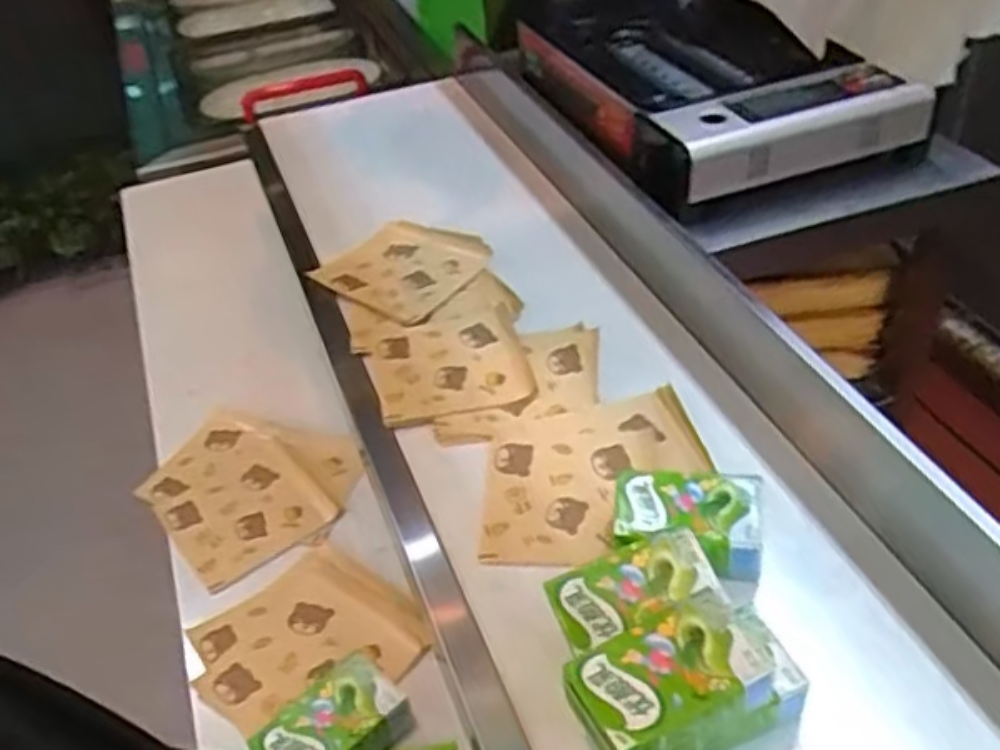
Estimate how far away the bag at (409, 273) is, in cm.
104.8
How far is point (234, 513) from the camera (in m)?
0.967
